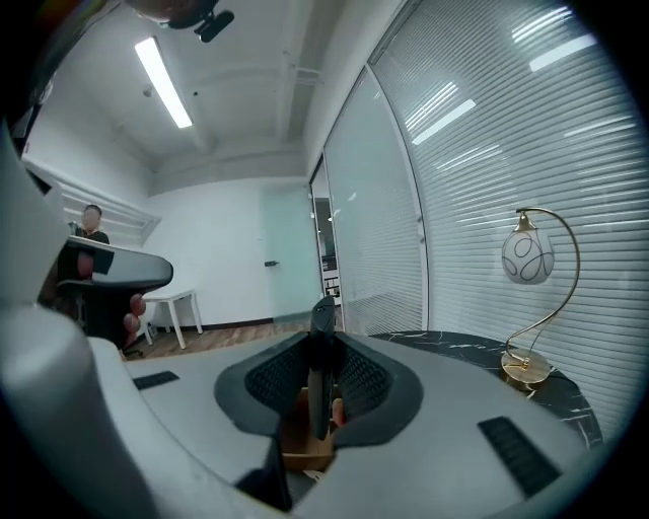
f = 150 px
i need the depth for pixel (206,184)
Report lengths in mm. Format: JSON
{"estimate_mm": 2183}

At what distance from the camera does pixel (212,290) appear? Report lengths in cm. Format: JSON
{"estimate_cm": 221.6}

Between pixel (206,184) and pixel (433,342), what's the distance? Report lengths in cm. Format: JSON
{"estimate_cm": 346.7}

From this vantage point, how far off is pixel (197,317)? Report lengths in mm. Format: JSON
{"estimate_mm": 2082}

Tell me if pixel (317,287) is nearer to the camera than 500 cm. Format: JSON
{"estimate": true}

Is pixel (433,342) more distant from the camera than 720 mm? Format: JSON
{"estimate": false}

